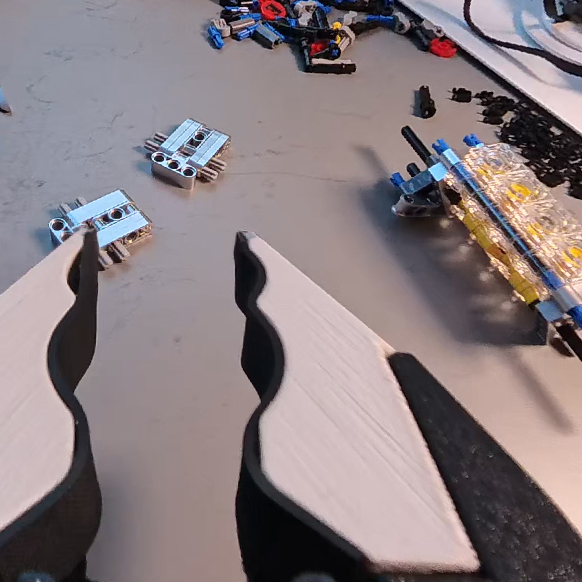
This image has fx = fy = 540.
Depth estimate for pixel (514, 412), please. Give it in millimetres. 223 millimetres
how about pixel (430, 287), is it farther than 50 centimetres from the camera no
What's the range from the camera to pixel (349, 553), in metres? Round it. 0.07 metres
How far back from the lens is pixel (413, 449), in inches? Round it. 3 inches
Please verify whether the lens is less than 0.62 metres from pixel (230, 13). yes
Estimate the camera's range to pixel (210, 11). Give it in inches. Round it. 13 inches
